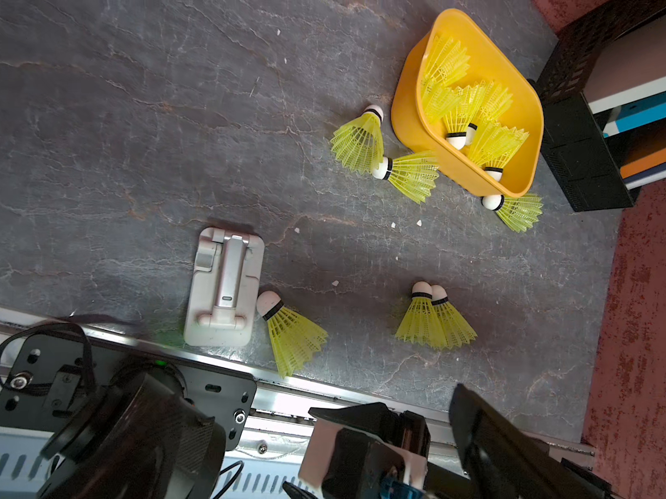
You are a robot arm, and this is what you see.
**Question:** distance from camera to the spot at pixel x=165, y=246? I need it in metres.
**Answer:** The spot at pixel x=165, y=246 sits 0.263 m from the camera.

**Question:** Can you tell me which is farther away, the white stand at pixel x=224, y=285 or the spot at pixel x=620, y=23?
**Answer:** Between the spot at pixel x=620, y=23 and the white stand at pixel x=224, y=285, the one that lies farther from the camera is the spot at pixel x=620, y=23.

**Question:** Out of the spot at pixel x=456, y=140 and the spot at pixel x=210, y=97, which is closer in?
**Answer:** In the comparison between the spot at pixel x=456, y=140 and the spot at pixel x=210, y=97, the closer to the camera is the spot at pixel x=210, y=97.

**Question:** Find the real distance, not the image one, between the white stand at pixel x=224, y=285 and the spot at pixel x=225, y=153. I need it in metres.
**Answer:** From the white stand at pixel x=224, y=285 to the spot at pixel x=225, y=153 it is 0.130 m.

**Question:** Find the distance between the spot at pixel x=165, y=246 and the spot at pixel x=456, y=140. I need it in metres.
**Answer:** The 3D distance between the spot at pixel x=165, y=246 and the spot at pixel x=456, y=140 comes to 0.403 m.

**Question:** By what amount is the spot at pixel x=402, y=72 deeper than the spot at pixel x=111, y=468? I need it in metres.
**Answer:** From the viewpoint, the spot at pixel x=402, y=72 is farther than the spot at pixel x=111, y=468 by approximately 0.323 m.

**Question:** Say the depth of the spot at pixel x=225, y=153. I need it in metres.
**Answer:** The distance from the camera to the spot at pixel x=225, y=153 comes out to 0.289 m.

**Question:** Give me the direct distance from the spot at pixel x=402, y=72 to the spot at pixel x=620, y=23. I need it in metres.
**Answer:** The distance separating the spot at pixel x=402, y=72 and the spot at pixel x=620, y=23 is roughly 0.419 m.

